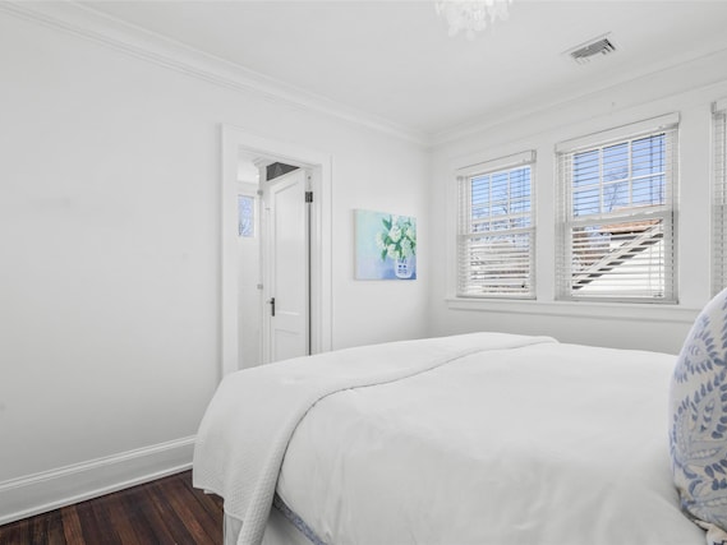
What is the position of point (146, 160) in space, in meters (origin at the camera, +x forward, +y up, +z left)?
(2.44, 0.68, 1.31)

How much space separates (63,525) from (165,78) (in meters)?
2.51

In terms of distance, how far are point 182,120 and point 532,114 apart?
2730 mm

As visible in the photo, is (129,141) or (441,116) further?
(441,116)

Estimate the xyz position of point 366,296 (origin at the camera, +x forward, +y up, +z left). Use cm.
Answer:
(371, -22, -2)

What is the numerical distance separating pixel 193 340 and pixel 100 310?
22.7 inches

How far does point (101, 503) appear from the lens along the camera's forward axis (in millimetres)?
2131

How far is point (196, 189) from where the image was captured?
2.66 meters

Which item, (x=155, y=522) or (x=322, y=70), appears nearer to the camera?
(x=155, y=522)

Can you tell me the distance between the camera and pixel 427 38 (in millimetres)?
2544

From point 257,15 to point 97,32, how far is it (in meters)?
0.89

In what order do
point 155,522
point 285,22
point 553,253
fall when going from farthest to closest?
point 553,253 → point 285,22 → point 155,522

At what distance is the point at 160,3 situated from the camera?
2.16m

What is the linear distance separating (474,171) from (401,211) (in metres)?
0.77

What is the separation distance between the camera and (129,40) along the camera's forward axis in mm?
2349

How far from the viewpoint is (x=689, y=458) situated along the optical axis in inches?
28.1

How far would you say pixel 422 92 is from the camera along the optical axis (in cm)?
326

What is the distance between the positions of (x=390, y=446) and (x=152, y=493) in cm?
189

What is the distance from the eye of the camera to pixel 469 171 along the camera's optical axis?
3996mm

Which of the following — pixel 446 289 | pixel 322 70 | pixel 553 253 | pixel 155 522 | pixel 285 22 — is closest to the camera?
pixel 155 522

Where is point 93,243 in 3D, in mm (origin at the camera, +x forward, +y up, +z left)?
(2241, 163, 1499)

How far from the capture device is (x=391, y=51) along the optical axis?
267 centimetres

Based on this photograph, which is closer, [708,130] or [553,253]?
[708,130]
